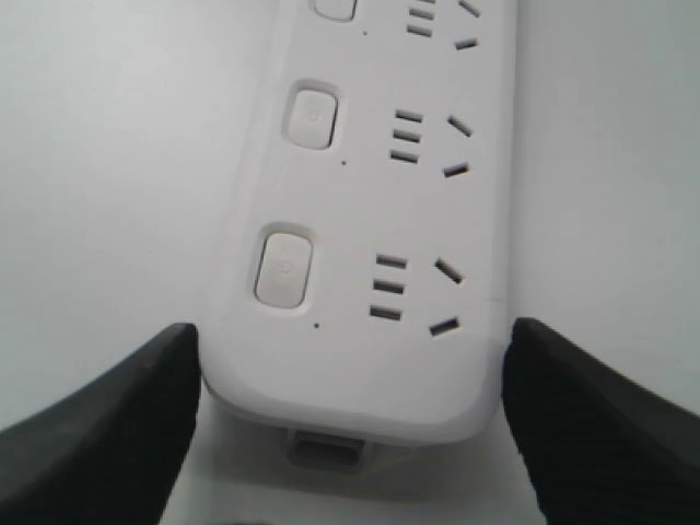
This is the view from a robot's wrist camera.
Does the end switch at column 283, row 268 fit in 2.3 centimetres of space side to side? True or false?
True.
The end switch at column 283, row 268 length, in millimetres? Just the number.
18
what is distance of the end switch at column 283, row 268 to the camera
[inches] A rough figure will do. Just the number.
5
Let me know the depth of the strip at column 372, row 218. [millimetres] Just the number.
132
